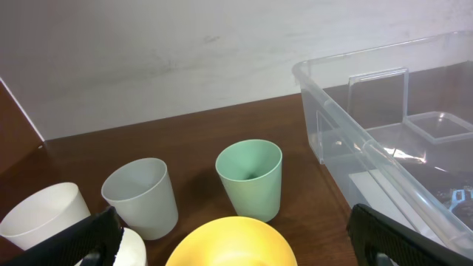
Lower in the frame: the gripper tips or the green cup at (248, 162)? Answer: the gripper tips
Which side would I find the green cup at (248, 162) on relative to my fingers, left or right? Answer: right
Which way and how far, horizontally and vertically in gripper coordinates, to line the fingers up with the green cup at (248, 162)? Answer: right by 16 mm and down by 106 mm
